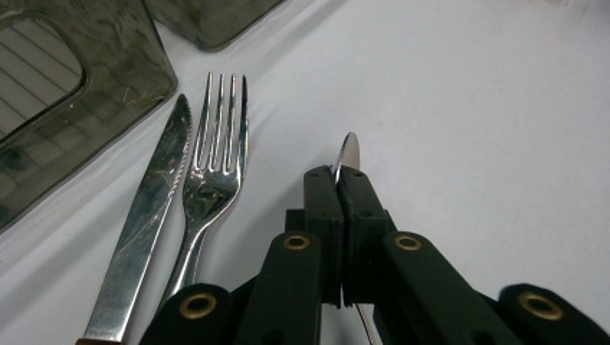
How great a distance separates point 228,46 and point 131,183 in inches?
3.53

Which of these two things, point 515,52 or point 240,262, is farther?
point 515,52

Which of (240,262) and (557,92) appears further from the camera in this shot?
(557,92)

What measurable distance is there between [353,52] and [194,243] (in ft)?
0.422

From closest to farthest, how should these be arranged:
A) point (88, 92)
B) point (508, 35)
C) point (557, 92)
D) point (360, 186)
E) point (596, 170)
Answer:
point (360, 186), point (88, 92), point (596, 170), point (557, 92), point (508, 35)

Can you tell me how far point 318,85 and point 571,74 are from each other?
14.2cm

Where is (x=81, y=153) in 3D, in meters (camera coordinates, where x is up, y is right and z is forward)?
(0.008, -0.093, 0.129)

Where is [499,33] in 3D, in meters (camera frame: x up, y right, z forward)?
(0.084, 0.117, 0.186)

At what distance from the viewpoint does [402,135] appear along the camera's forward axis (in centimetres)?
14.9

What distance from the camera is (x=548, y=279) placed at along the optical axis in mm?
120

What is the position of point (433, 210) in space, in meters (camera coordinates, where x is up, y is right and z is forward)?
(-0.016, 0.054, 0.132)

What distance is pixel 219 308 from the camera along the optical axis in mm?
54

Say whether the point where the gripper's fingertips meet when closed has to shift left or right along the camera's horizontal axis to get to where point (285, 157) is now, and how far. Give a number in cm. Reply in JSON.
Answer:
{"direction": "left", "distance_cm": 1.8}

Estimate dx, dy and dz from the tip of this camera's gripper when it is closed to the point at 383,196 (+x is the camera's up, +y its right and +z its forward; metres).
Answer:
(-0.003, 0.024, 0.020)

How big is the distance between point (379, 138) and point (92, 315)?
13.1 cm

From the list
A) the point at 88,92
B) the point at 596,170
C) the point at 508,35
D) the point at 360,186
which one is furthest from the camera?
the point at 508,35

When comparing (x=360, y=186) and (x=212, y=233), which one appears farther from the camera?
(x=212, y=233)

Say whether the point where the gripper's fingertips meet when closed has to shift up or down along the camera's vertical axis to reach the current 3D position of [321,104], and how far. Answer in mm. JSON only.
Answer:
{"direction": "up", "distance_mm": 42}

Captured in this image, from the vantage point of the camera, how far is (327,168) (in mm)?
112

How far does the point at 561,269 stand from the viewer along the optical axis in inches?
4.80

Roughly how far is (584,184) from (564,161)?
13 millimetres

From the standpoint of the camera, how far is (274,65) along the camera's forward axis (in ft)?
0.548

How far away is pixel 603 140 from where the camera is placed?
152mm

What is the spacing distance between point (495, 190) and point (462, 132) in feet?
0.103

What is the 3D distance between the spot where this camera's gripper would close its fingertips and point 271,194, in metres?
0.030

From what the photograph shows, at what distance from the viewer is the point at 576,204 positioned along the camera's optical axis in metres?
0.135

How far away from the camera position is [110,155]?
138 mm
